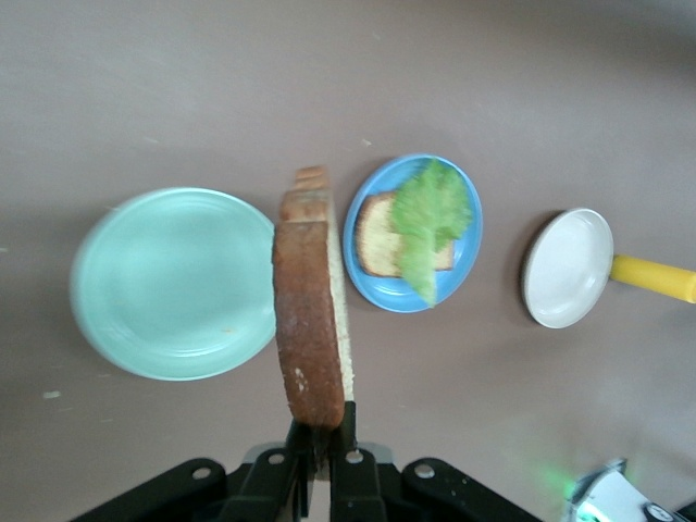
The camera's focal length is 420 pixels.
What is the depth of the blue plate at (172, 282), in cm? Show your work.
Physical span ≈ 19.7 cm
Edges: (170, 189), (174, 380)
Apparent span = √((174 − 170)² + (380 − 189)²) = 191 px
Distance = focal length × physical span ÷ apparent span = 420 × 19.7 ÷ 191 = 43.3 cm
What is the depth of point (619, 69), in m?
0.64
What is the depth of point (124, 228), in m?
0.39
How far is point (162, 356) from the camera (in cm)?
43.5
